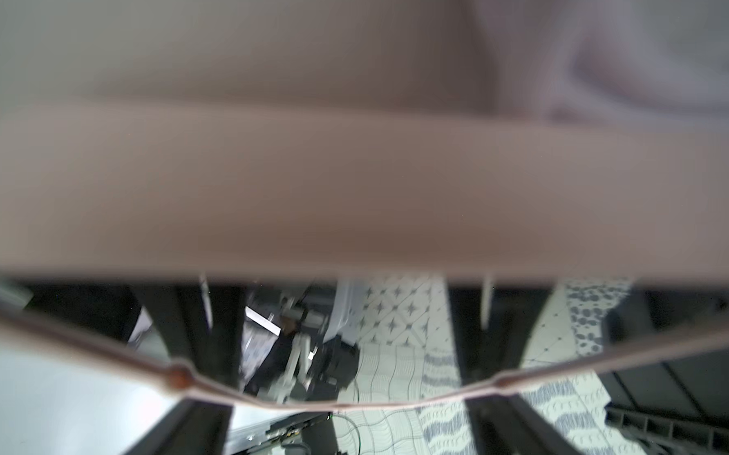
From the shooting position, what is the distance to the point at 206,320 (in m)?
0.08

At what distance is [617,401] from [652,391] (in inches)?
2.22

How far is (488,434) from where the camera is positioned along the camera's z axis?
0.09 m

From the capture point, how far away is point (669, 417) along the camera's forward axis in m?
0.20

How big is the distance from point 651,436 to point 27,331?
33.7 cm

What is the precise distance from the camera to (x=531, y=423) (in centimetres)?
6.8

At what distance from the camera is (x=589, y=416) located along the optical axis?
0.59 meters

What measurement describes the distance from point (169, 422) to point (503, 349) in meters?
0.09

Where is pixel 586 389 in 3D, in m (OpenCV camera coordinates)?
(0.454, 0.311, 0.602)

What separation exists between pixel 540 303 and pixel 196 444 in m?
0.10

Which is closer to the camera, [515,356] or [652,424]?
[515,356]

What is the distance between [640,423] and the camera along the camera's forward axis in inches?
8.73

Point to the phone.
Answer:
(344, 188)

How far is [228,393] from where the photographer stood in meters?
0.09

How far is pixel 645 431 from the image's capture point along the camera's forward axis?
21.6 centimetres

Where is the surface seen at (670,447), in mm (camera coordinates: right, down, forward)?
(202, 136, 198)
